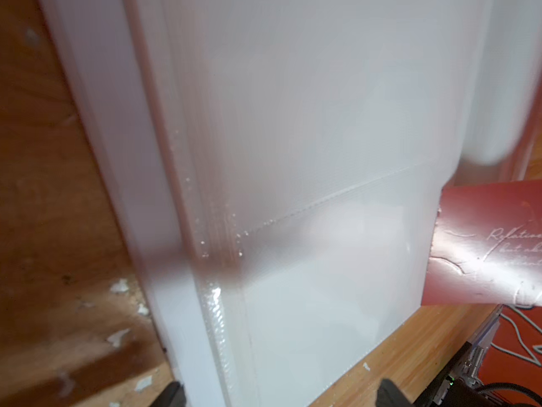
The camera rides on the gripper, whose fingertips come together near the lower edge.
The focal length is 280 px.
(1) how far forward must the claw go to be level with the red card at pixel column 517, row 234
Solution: It's 3.9 in.
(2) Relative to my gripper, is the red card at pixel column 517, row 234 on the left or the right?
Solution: Pretty sure it's right.
